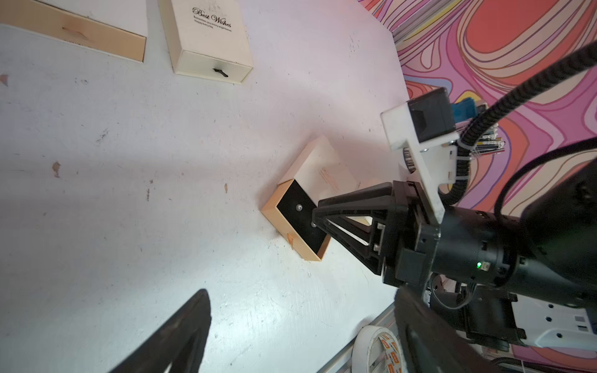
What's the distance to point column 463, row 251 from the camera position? Maybe 16.4 centimeters.
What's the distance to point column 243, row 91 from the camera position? Maybe 26.9 centimeters.
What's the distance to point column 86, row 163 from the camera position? Maybe 15.9 centimeters.
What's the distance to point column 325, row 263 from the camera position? Maybe 29.5 centimeters.
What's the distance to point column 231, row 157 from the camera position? Maybe 23.7 centimeters.
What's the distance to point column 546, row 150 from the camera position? Maybe 51.3 centimeters.
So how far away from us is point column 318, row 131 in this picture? Approximately 34.9 centimeters.
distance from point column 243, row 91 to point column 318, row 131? roughly 13.5 centimeters
